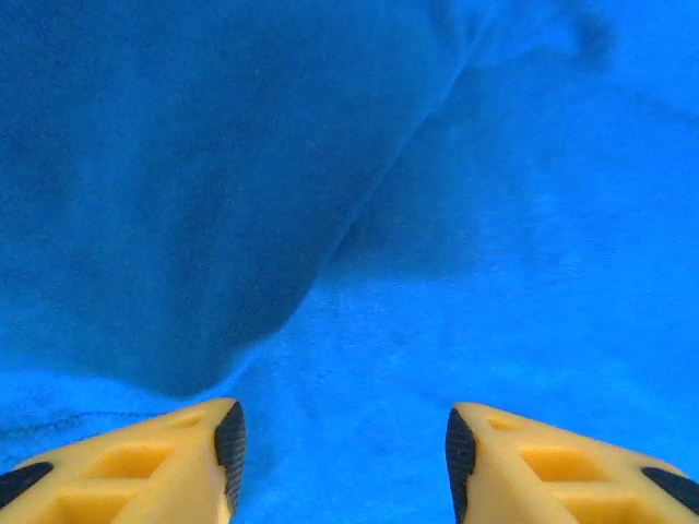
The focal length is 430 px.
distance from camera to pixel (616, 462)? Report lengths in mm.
65 mm.

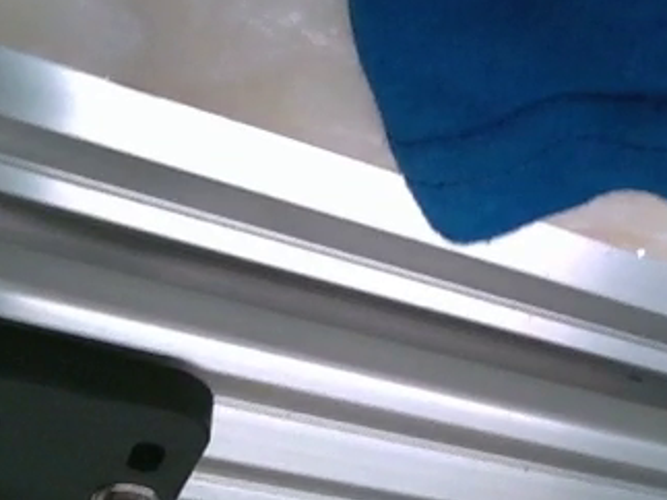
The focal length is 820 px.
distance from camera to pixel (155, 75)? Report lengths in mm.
106 mm.

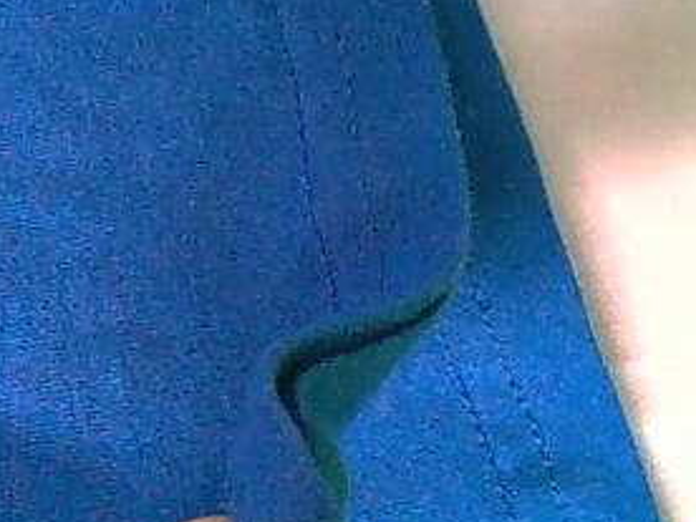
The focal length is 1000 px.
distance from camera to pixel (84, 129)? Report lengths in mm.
130 mm.

